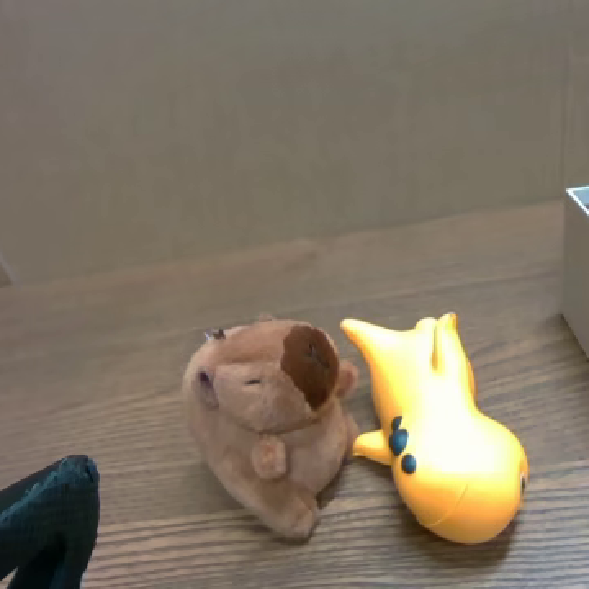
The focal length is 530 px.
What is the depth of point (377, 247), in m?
0.57
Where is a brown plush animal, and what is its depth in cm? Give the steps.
Pixel: (267, 383)
Endpoints: (229, 492), (308, 325)
Size in the image = sqrt((308 - 229)^2 + (492 - 325)^2) = 185 px
Real size: about 9.4 cm
Depth = focal length * real size / size in the image = 530 * 9.4 / 185 = 26.9 cm
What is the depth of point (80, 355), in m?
0.47
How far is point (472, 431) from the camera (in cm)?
24.9
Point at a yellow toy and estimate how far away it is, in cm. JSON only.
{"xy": [452, 452], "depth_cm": 23.9}
